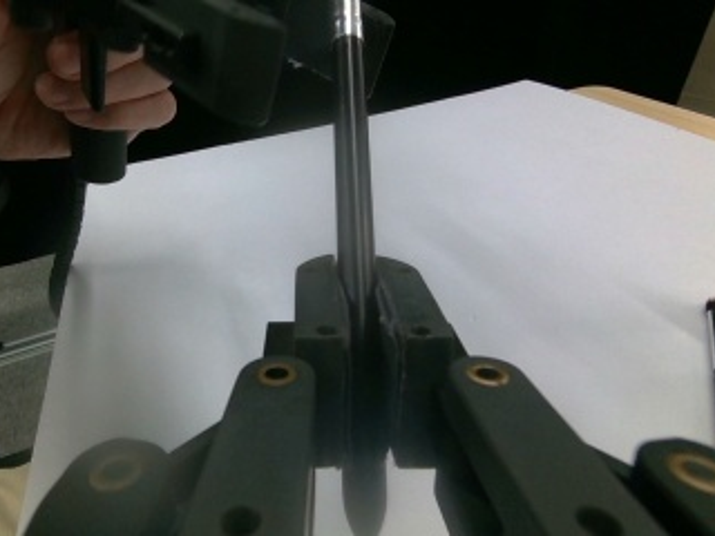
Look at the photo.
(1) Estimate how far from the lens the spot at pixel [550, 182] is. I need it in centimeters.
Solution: 37.3 cm.
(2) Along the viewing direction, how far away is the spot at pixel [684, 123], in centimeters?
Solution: 49.7 cm.
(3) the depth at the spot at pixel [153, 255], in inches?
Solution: 12.8 in.
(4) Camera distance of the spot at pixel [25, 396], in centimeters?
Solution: 102.4 cm.
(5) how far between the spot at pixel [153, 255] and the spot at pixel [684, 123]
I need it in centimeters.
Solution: 50.4 cm.
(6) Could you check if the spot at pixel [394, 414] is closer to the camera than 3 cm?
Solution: No.
